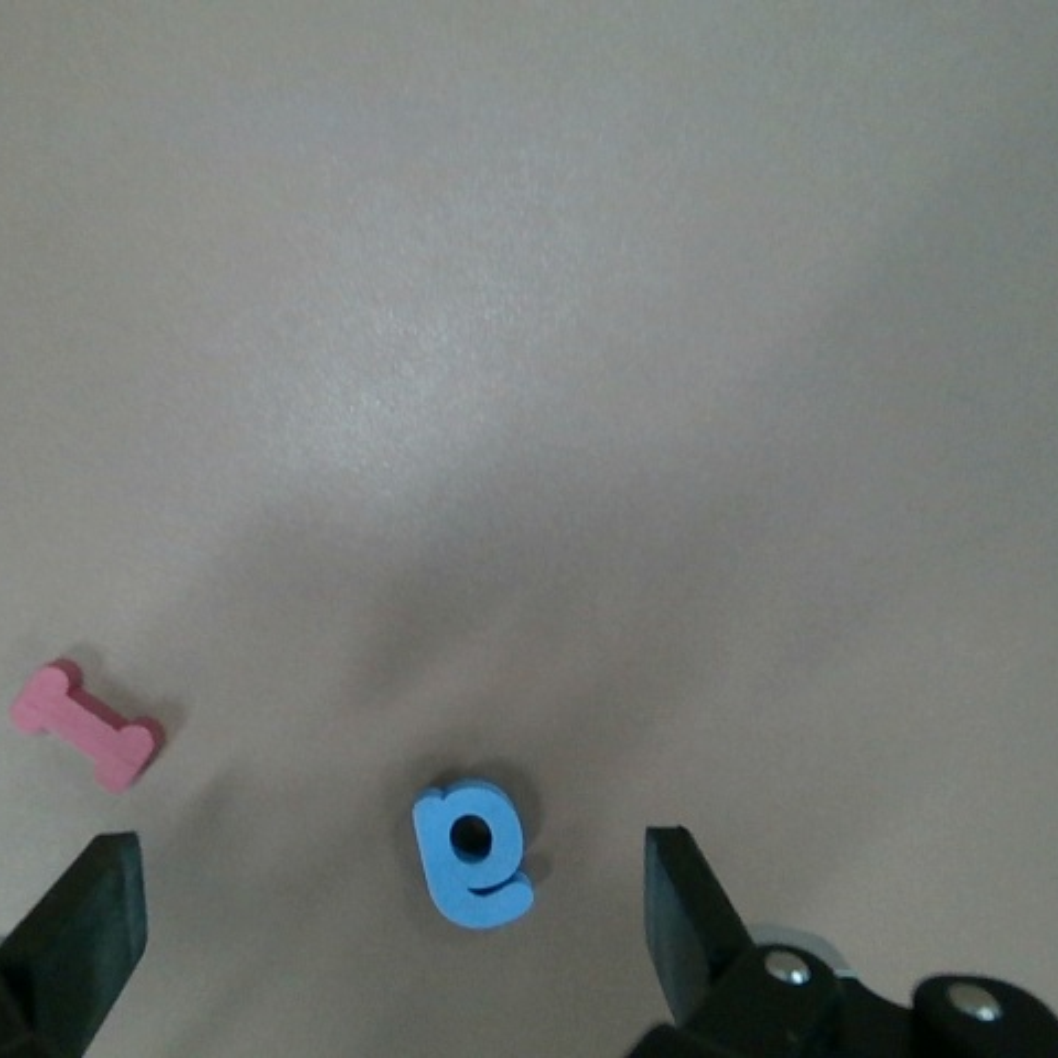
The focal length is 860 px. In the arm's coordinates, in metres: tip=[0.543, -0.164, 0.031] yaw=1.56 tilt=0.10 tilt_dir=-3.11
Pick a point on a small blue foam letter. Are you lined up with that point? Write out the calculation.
Small blue foam letter: at (470, 825)
Where the gripper would land: (405, 783)
Offset right in the image ≈ 0.015 m
Offset up in the image ≈ -0.010 m
Image right, in the arm's axes = (cos(yaw), sin(yaw)) = (cos(1.56), sin(1.56)) = (0.011, 1.000)
Image up, in the arm's axes = (-sin(yaw), cos(yaw)) = (-1.000, 0.011)
Move = offset right * image right + offset up * image up = 0.015 * (0.011, 1.000) + (-0.010) * (-1.000, 0.011) = (0.010, 0.015) m
Goal = tip + move = (0.543, -0.164) + (0.010, 0.015) = (0.553, -0.149) m
Distance to move = sqrt(0.010^2 + 0.015^2) = 0.018 m
Lined up (within 0.02 m)? 0.018 < 0.02, so yes
